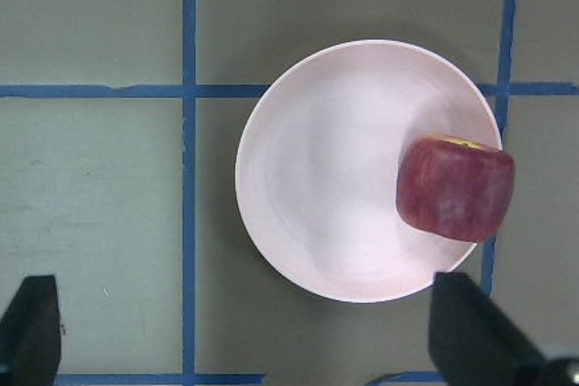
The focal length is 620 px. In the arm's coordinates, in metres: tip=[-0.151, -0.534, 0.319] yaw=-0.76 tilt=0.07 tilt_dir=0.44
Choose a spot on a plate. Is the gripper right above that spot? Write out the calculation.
Plate: pixel (327, 135)
Where the gripper would land: (212, 134)
Error right in the image ≈ 0.086 m
Error up in the image ≈ -0.002 m
Image right, in the arm's axes = (cos(yaw), sin(yaw)) = (cos(-0.76), sin(-0.76)) = (0.725, -0.689)
Image up, in the arm's axes = (-sin(yaw), cos(yaw)) = (0.689, 0.725)
Move = error right × image right + error up × image up = 0.086 × (0.725, -0.689) + (-0.002) × (0.689, 0.725) = (0.061, -0.061) m
Goal = tip + move = (-0.151, -0.534) + (0.061, -0.061) = (-0.090, -0.595) m
Distance to move = √(0.061² + (-0.061)²) = 0.086 m
Lined up (within 0.02 m)? 0.086 ≥ 0.02, so no
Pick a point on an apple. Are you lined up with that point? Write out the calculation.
Apple: pixel (454, 181)
Where the gripper would land: (212, 134)
Error right in the image ≈ 0.156 m
Error up in the image ≈ -0.025 m
Image right, in the arm's axes = (cos(yaw), sin(yaw)) = (cos(-0.76), sin(-0.76)) = (0.725, -0.689)
Image up, in the arm's axes = (-sin(yaw), cos(yaw)) = (0.689, 0.725)
Move = error right × image right + error up × image up = 0.156 × (0.725, -0.689) + (-0.025) × (0.689, 0.725) = (0.096, -0.126) m
Goal = tip + move = (-0.151, -0.534) + (0.096, -0.126) = (-0.055, -0.660) m
Distance to move = √(0.096² + (-0.126)²) = 0.158 m
Lined up (within 0.02 m)? 0.158 ≥ 0.02, so no
